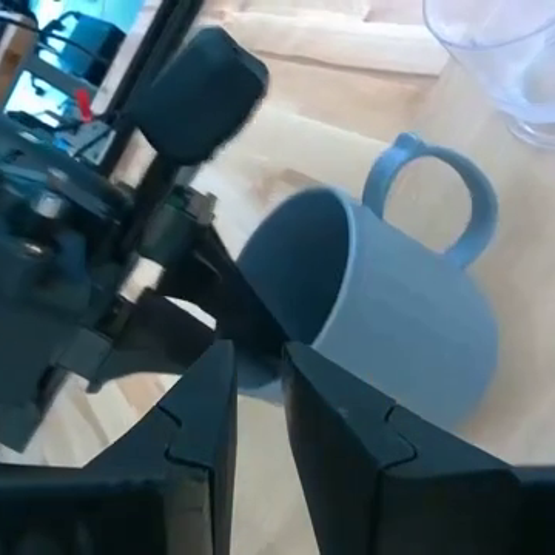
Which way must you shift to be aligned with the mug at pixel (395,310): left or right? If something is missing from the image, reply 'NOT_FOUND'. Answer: right
